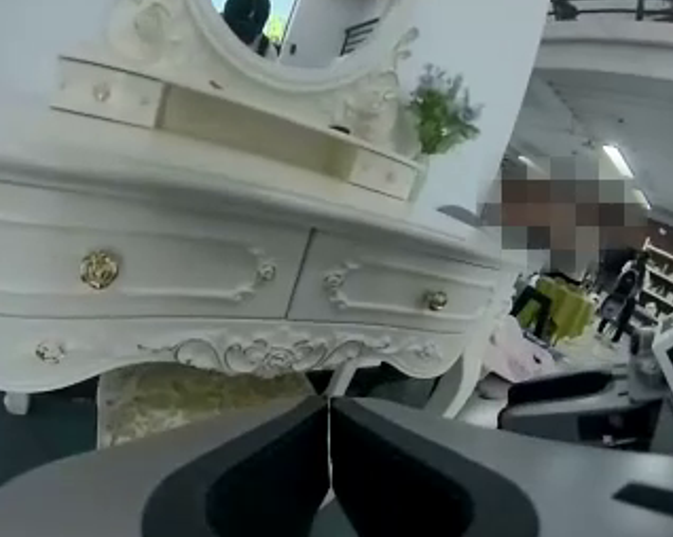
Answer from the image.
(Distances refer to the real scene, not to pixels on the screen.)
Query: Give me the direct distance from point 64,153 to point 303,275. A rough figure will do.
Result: about 26 cm
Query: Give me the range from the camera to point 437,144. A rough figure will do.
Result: about 78 cm
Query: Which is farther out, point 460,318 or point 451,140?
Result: point 451,140
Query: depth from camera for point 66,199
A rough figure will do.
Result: about 20 cm
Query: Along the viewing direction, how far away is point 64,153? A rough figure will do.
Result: about 18 cm
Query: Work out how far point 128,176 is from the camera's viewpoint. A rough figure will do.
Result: about 21 cm
